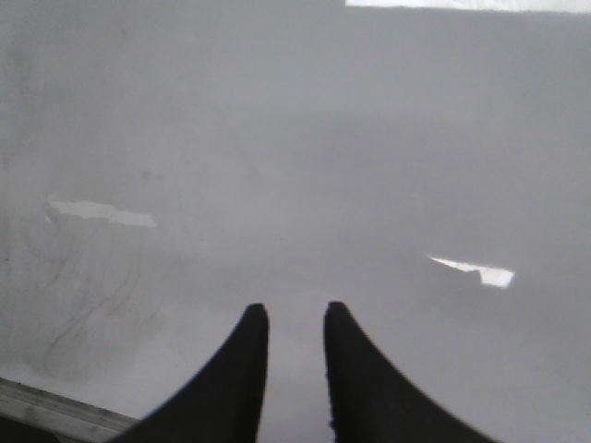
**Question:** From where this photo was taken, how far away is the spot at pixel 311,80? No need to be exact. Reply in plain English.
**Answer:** In this image, the depth of the spot at pixel 311,80 is roughly 23 cm.

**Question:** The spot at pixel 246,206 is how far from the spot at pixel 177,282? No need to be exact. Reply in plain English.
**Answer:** distance from the spot at pixel 177,282 to the spot at pixel 246,206 is roughly 6 cm

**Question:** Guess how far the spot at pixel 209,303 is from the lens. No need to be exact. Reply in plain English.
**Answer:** The depth of the spot at pixel 209,303 is 24 cm.

